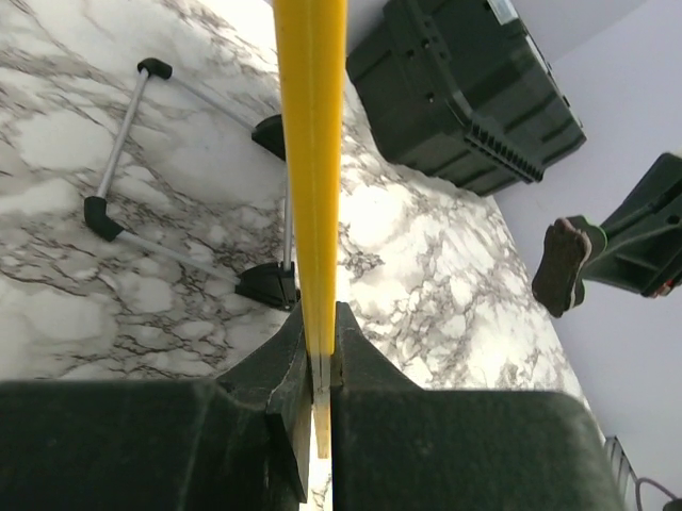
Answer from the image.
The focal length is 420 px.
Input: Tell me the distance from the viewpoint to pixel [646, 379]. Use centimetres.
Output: 78.0 centimetres.
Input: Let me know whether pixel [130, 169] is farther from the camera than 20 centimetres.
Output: Yes.
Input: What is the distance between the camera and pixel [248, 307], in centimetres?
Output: 28.2 centimetres.
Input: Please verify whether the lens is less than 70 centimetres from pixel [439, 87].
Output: Yes.
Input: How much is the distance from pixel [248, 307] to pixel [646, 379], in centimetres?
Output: 83.1 centimetres.
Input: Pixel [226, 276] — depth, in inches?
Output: 10.7 inches.
